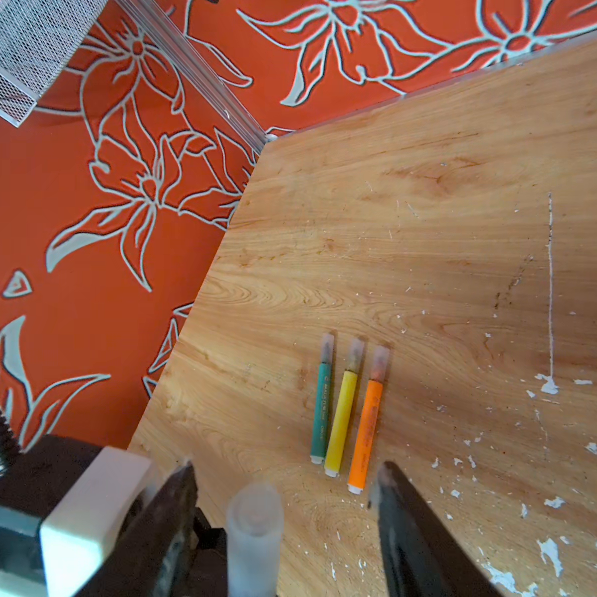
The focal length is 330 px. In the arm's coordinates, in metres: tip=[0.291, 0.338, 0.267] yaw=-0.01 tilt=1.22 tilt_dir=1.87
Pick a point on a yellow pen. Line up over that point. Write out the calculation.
Yellow pen: at (348, 386)
Spot straight below the gripper: (497, 523)
Error right in the image ~ -0.100 m
Error up in the image ~ 0.119 m
Image right, in the arm's axes = (cos(yaw), sin(yaw)) = (cos(-0.01), sin(-0.01)) = (1.000, -0.010)
Image up, in the arm's axes = (-sin(yaw), cos(yaw)) = (0.010, 1.000)
Move = error right * image right + error up * image up = -0.100 * (1.000, -0.010) + 0.119 * (0.010, 1.000) = (-0.099, 0.120) m
New position = tip + move = (0.291, 0.338) + (-0.099, 0.120) = (0.192, 0.458) m
Length of the move = sqrt((-0.099)**2 + 0.120**2) = 0.156 m
Already lined up (within 0.02 m)? 0.156 >= 0.02, so no
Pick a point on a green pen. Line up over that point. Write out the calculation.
Green pen: at (321, 413)
Spot straight below the gripper: (497, 523)
Error right in the image ~ -0.137 m
Error up in the image ~ 0.100 m
Image right, in the arm's axes = (cos(yaw), sin(yaw)) = (cos(-0.01), sin(-0.01)) = (1.000, -0.010)
Image up, in the arm's axes = (-sin(yaw), cos(yaw)) = (0.010, 1.000)
Move = error right * image right + error up * image up = -0.137 * (1.000, -0.010) + 0.100 * (0.010, 1.000) = (-0.136, 0.101) m
New position = tip + move = (0.291, 0.338) + (-0.136, 0.101) = (0.155, 0.439) m
Length of the move = sqrt((-0.136)**2 + 0.101**2) = 0.169 m
Already lined up (within 0.02 m)? 0.169 >= 0.02, so no
